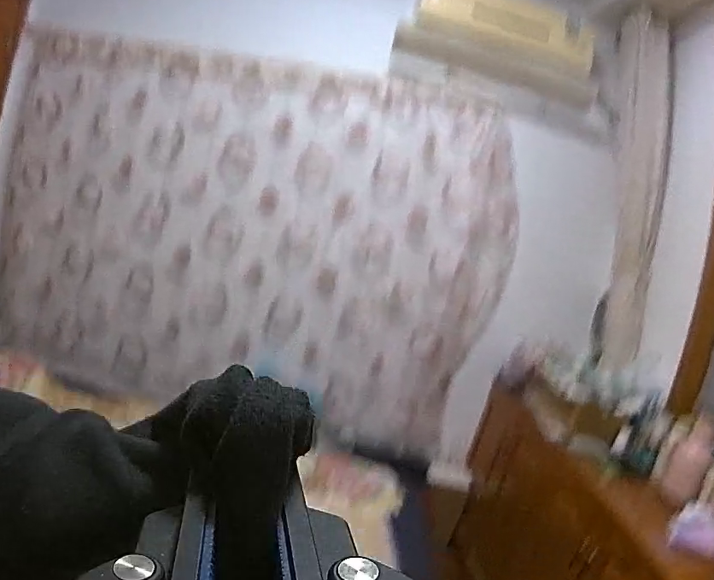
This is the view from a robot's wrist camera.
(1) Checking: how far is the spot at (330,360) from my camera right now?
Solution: Estimated at 2.205 metres.
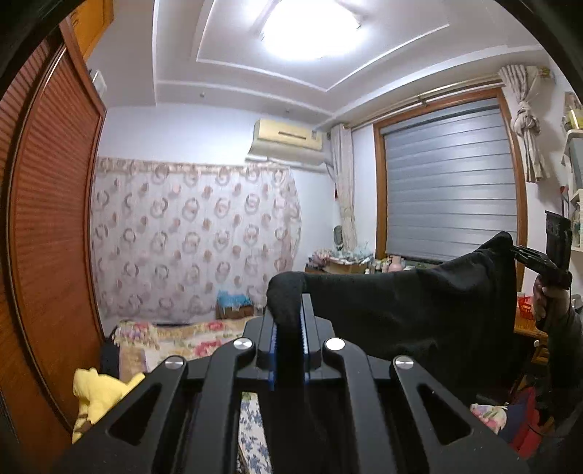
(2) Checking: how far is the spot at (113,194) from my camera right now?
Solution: Estimated at 1.570 metres.
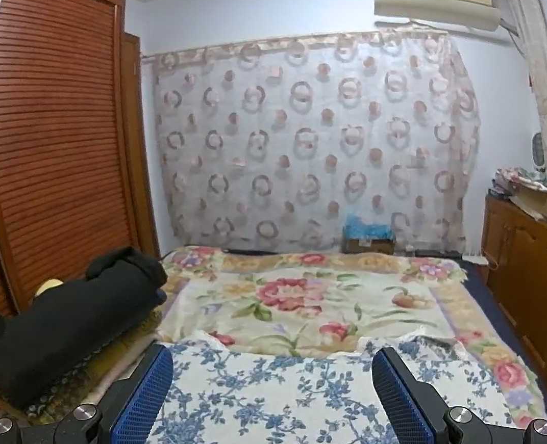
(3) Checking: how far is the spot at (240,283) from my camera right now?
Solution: Estimated at 1.298 metres.
